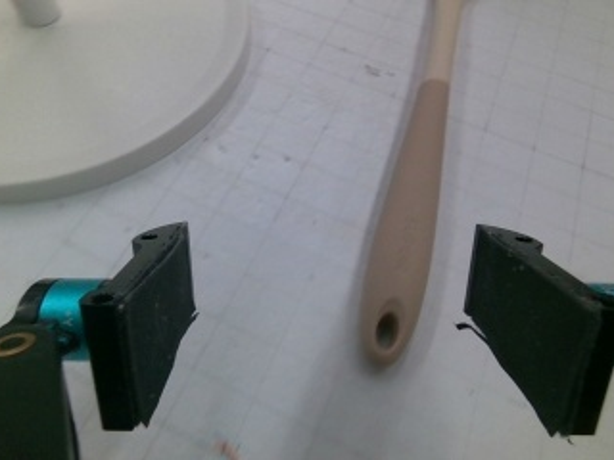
* **shallower of the surface at (591, 301) and the surface at (492, 317):** The surface at (591, 301)
* **the surface at (179, 357) camera depth:** 14.6 cm
* **the surface at (29, 73) z distance from camera:** 18.8 cm
* **the surface at (440, 411) camera distance:** 14.6 cm
* **Euclidean the surface at (492, 317)–the surface at (591, 301):** 2.6 cm
* **the surface at (25, 219) depth (from camera):** 16.6 cm
